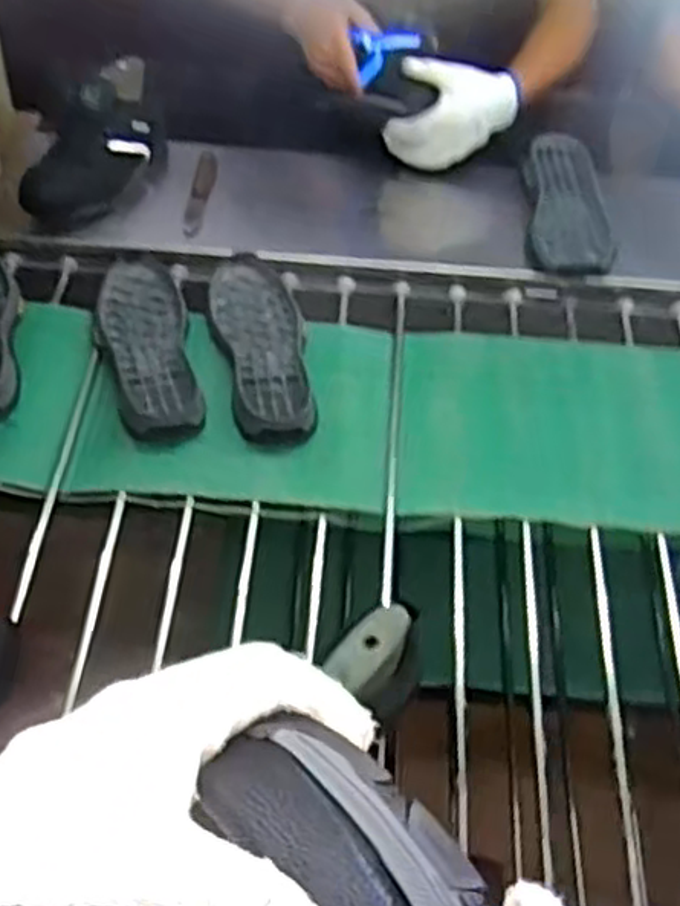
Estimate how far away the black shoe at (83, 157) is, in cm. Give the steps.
Opposite edges: (101, 68), (101, 220)
Actual span parallel to the image plane ≈ 19.1 cm
Apparent span = 220 − 68 = 152 px
Focal length ≈ 980 px
Depth = focal length × actual span ÷ apparent span = 980 × 19.1 ÷ 152 = 123.1 cm
